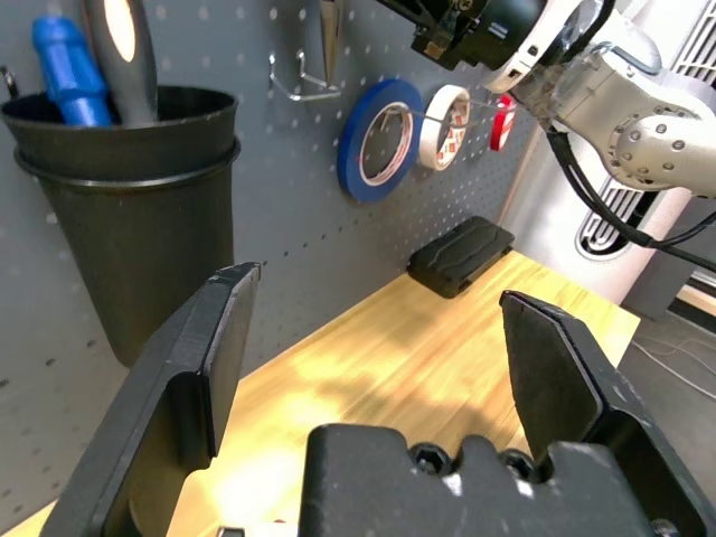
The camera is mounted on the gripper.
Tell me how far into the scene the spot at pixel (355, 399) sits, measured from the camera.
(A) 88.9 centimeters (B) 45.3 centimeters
B
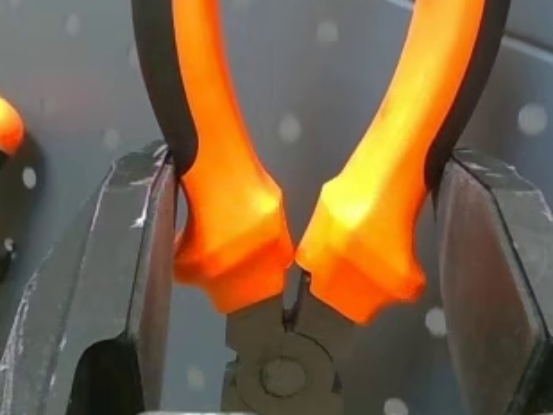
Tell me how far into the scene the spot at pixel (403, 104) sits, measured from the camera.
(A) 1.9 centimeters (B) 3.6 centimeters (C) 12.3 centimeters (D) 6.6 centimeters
C
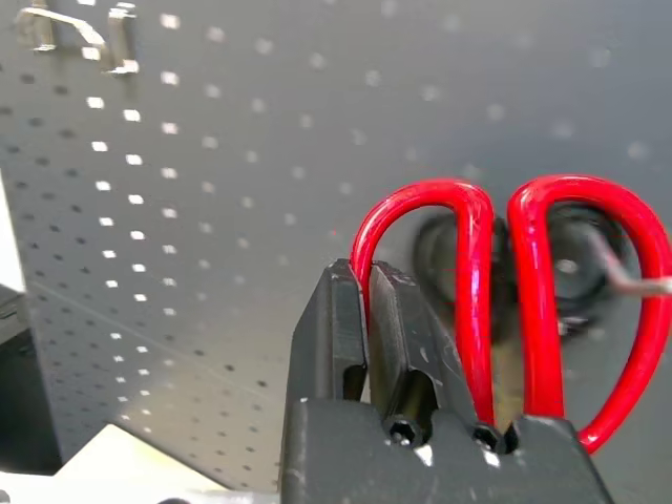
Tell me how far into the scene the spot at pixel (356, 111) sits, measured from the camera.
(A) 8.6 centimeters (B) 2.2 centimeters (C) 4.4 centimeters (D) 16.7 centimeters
D
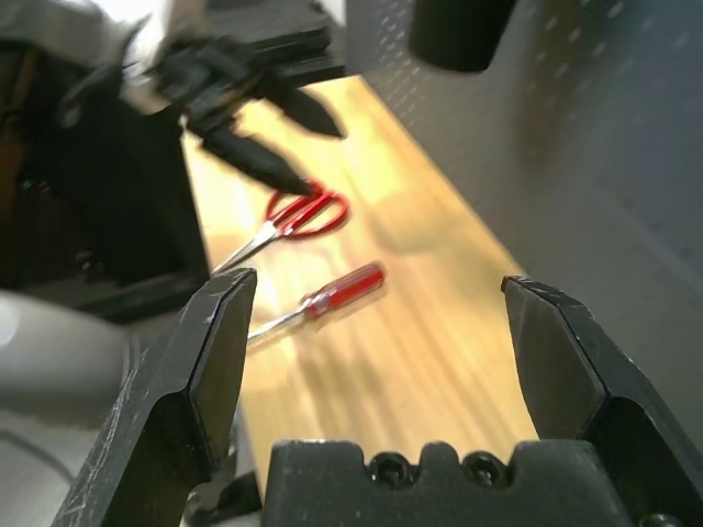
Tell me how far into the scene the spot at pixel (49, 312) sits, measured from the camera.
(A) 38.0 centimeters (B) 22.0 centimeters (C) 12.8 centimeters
A
